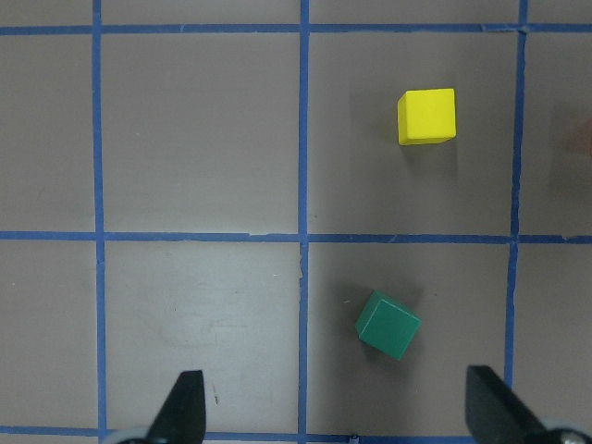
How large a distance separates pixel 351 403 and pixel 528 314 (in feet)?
0.76

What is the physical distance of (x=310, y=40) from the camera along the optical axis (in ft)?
1.59

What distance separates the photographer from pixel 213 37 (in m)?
0.49

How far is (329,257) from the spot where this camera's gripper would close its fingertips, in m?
0.34

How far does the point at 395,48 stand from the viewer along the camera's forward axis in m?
0.48

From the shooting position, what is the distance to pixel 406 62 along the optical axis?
1.587 ft

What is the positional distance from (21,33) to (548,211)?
642 mm

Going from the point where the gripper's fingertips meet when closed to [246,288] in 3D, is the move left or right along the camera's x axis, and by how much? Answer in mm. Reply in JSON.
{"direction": "left", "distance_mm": 75}

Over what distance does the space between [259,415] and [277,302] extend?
13.8 centimetres

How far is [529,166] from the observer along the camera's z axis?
0.48 metres

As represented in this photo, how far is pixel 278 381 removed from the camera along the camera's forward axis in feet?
1.66

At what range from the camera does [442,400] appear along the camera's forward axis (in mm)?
502

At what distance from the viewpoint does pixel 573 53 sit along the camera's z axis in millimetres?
477

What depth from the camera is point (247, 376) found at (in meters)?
0.51

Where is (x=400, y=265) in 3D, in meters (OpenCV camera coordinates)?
(0.117, 0.052, 0.495)

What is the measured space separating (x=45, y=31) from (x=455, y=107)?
1.574ft

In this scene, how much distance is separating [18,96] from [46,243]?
0.574ft

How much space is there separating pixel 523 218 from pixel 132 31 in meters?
0.50

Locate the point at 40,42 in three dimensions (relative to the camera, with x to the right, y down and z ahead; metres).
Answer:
(-0.302, -0.208, 0.494)

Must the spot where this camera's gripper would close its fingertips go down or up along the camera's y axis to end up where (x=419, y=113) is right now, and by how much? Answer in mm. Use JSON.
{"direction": "up", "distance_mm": 170}

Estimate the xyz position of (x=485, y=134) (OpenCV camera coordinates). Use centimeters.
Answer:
(21.0, -9.8, 48.5)

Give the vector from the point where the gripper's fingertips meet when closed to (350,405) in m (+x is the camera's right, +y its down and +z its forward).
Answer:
(0.047, 0.160, 0.345)
